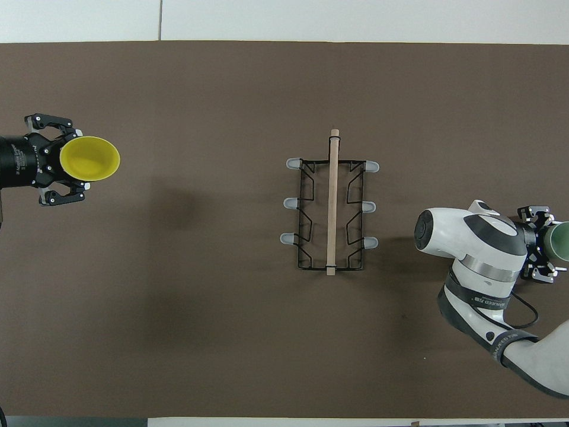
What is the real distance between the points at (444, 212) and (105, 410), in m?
0.76
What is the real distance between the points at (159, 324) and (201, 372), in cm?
12.9
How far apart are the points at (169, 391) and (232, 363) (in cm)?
13.5
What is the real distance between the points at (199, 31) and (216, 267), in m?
0.53
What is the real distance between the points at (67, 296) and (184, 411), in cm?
33.9
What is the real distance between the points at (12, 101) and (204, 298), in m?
0.61
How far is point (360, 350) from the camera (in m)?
0.82
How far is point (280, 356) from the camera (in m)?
0.82
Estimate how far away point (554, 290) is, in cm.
83.9
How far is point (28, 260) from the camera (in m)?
0.85
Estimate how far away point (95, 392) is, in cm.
81.1
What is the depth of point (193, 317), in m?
0.84
